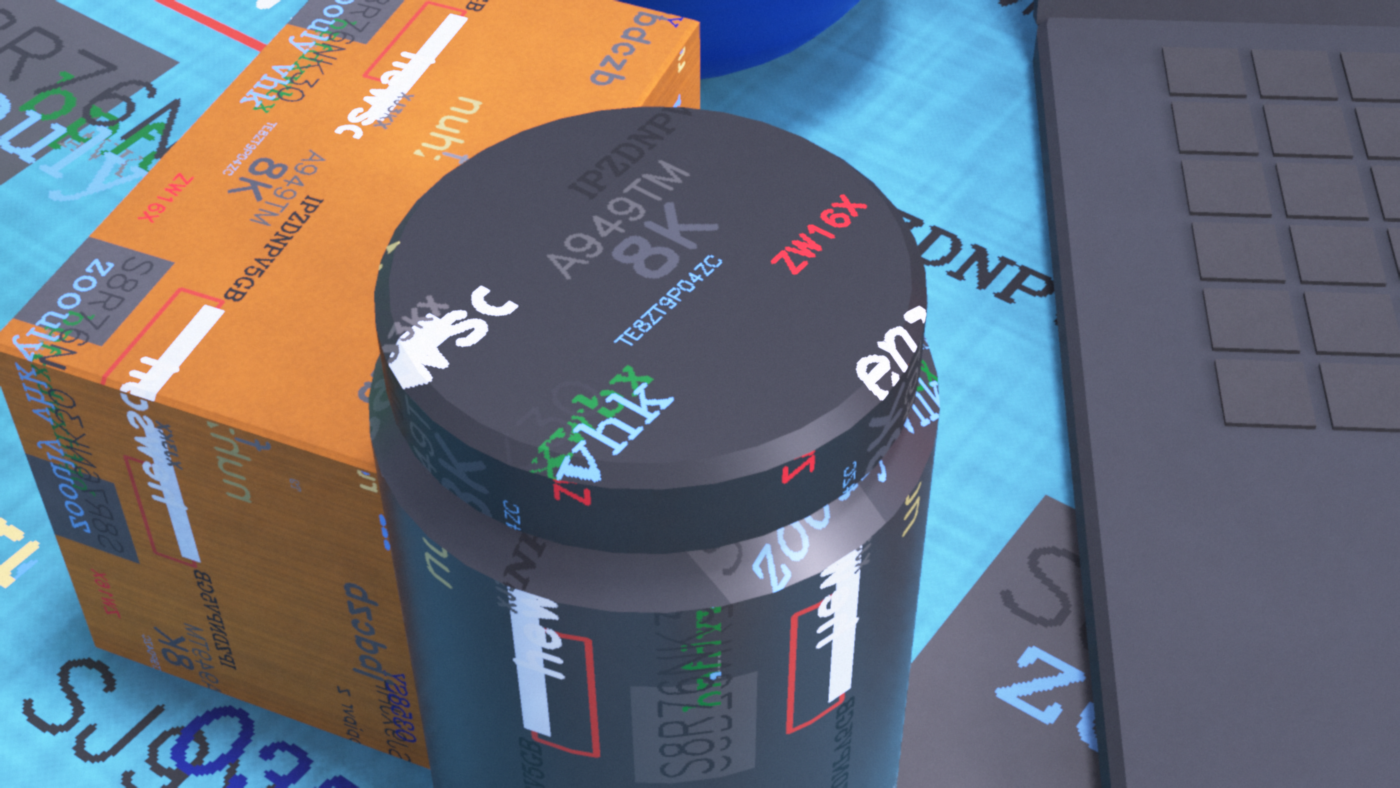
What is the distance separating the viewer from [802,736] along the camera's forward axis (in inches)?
10.17

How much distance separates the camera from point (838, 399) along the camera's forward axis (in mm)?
227

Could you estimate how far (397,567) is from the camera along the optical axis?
26.0 cm

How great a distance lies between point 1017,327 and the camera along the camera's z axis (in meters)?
0.400

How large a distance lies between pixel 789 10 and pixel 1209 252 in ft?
0.317

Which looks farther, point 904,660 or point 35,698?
point 35,698

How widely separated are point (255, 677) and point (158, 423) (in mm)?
59

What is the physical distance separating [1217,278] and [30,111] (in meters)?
0.256

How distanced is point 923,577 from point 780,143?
12.1cm

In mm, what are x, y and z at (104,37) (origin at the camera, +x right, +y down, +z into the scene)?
(-136, -82, 467)

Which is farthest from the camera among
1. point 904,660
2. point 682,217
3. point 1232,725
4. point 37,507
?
point 37,507

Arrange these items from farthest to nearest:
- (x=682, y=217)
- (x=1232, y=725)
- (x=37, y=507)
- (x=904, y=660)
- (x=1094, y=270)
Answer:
(x=1094, y=270) → (x=37, y=507) → (x=1232, y=725) → (x=904, y=660) → (x=682, y=217)

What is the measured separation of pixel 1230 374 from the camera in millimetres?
372

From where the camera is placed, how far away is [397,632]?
30.4 cm

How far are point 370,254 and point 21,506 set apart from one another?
0.105 m

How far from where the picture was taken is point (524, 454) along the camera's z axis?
0.222 meters

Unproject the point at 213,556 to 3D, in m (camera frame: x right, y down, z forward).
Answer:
(-0.074, 0.025, 0.310)

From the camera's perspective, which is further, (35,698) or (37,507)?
(37,507)

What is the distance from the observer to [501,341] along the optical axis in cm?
23.3

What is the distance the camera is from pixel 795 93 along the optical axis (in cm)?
45.1

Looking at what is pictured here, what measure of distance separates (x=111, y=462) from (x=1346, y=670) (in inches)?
7.71

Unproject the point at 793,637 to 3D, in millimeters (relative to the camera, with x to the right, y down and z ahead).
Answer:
(11, 29, 242)

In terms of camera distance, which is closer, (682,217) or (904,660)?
(682,217)
